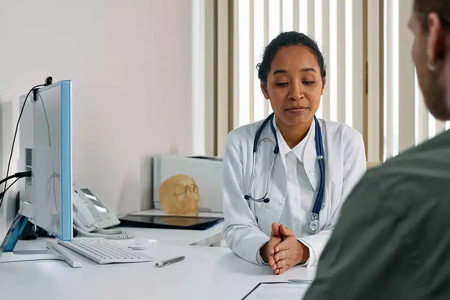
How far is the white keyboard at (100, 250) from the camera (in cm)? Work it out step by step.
Edge pixels: (58, 240), (153, 259)
True span across the view ≈ 29.8 cm
Span in the image = √((153 − 58)² + (259 − 240)²) = 97 px
Focal length ≈ 520 px
Distance from the camera = focal length × true span / span in the image = 520 × 29.8 / 97 = 159.8 cm
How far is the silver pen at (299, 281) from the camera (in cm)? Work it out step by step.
Edge pixels: (287, 281), (312, 281)
True span across the view ≈ 6.2 cm
Span in the image = 312 − 287 = 25 px
Distance from the camera = focal length × true span / span in the image = 520 × 6.2 / 25 = 129.0 cm
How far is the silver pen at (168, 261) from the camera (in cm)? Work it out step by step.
Edge pixels: (155, 266), (185, 256)
True span across the view ≈ 8.9 cm
Span in the image = √((185 − 155)² + (266 − 256)²) = 32 px
Distance from the camera = focal length × true span / span in the image = 520 × 8.9 / 32 = 144.6 cm
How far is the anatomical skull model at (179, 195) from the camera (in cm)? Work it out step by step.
Edge pixels: (179, 174), (179, 215)
True span across the view ≈ 20.5 cm
Span in the image = 215 − 174 = 41 px
Distance from the camera = focal length × true span / span in the image = 520 × 20.5 / 41 = 260.0 cm
